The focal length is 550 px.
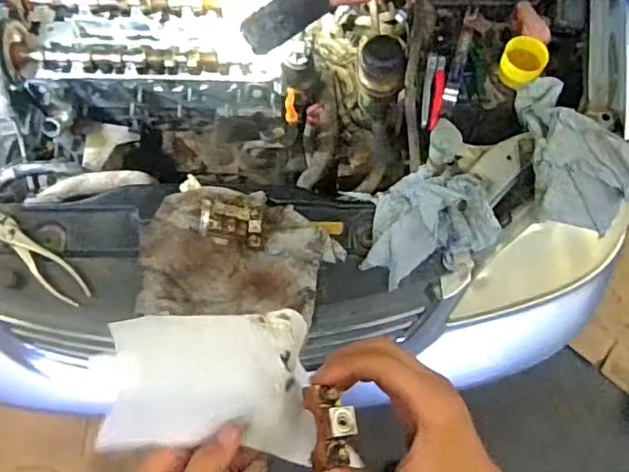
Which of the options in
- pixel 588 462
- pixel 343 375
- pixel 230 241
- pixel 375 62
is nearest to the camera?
pixel 343 375

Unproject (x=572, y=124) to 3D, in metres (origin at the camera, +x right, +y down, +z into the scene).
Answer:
(0.409, -0.176, 0.859)

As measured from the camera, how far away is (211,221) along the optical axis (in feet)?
2.691

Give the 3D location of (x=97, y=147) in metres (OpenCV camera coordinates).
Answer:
(-0.429, -0.175, 1.141)

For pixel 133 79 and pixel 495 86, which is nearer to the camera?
pixel 495 86

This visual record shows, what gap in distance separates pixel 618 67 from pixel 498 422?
1.150m

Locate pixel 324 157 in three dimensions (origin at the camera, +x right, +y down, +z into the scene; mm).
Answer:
(23, -154, 1107)

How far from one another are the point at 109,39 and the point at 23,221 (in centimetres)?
38.1

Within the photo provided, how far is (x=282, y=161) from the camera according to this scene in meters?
1.236

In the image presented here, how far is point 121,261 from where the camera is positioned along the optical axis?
884 mm

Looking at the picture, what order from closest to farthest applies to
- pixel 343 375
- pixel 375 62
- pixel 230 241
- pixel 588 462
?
1. pixel 343 375
2. pixel 230 241
3. pixel 375 62
4. pixel 588 462

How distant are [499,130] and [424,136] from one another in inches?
4.84

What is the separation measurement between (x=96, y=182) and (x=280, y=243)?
0.367 m

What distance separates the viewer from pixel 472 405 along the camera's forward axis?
168.0 cm

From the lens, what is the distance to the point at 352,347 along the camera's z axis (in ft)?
1.266

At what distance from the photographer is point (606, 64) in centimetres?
91.8

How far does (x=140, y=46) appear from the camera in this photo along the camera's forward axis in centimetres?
101.3

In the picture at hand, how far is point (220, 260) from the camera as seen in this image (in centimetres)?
82.5

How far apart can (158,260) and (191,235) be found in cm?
6.4

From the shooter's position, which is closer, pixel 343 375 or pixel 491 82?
pixel 343 375

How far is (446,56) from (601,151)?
29.0 centimetres

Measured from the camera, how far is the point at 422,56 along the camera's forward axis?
92.1 cm

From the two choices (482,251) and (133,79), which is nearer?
(482,251)
